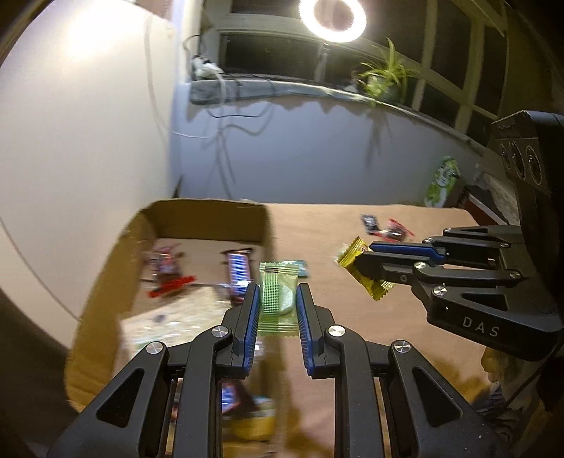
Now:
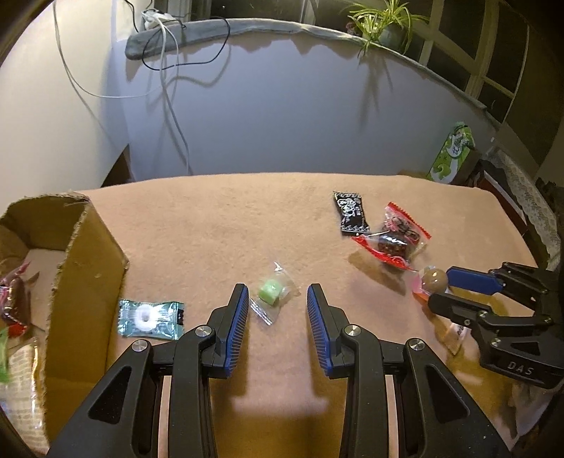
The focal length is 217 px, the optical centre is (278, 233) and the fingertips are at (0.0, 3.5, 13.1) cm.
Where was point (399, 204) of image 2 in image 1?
[396, 220]
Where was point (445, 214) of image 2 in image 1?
[423, 224]
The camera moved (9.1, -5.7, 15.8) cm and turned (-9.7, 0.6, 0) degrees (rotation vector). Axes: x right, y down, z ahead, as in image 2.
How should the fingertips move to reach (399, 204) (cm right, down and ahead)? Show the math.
Match in image 1: (396, 220)
Lens distortion: large, but it has little effect on this depth
With the camera's turn undone = (396, 220) rotated by (9.7, -0.6, 0) degrees = (396, 183)
Disparity in y = 183 − 204 = -21 px
Pixels from centre = 183 − 233 = -50 px
Depth = (focal length × move down − pixels from centre × move ahead) ÷ disparity = (217 × (-5.7) − (-50) × 15.8) ÷ (-21) = (-1236.9 − (-790)) ÷ (-21) = -446.9 ÷ (-21) = 21.3 cm
Right of the camera ≈ 13.5 cm
Down from the camera ≈ -3.3 cm
Offset = (right, down, depth) − fingertips = (13.5, -3.3, 21.3) − (0.0, 3.5, 13.1) = (13.5, -6.8, 8.2) cm
Would closing now pinch that exact spot? no
